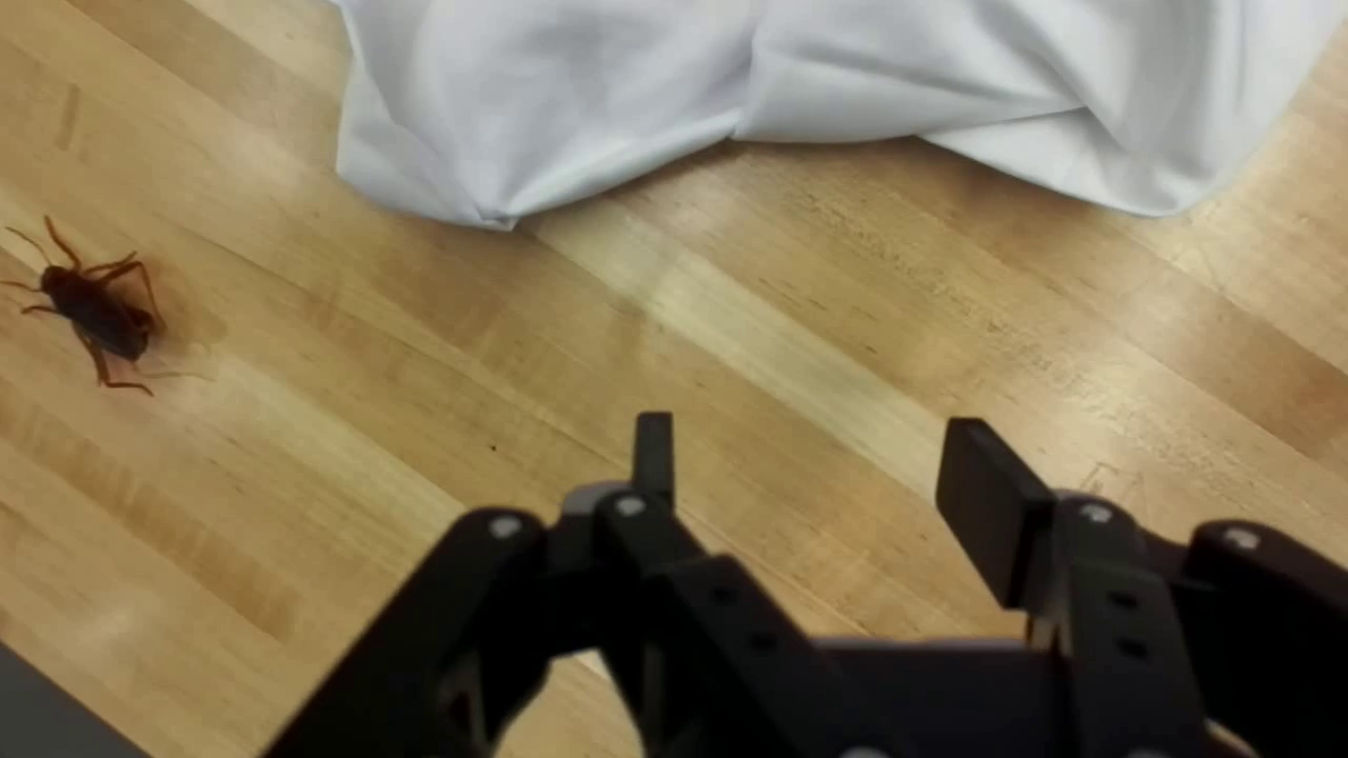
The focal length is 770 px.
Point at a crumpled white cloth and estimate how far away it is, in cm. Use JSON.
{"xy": [591, 95], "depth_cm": 24.7}
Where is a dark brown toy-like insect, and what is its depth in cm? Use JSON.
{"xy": [97, 313], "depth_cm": 30.6}
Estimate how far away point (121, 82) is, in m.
0.304
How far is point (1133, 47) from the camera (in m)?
0.212
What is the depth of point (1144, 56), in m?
0.210
